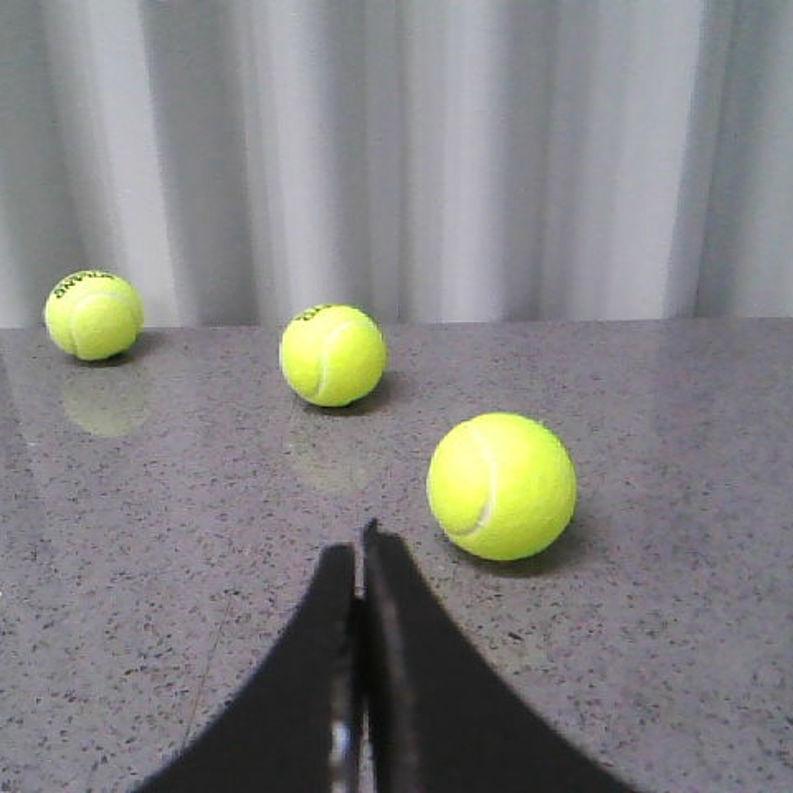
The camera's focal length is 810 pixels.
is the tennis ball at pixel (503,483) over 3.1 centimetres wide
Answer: Yes.
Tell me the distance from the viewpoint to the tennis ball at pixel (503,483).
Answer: That's 351 millimetres.
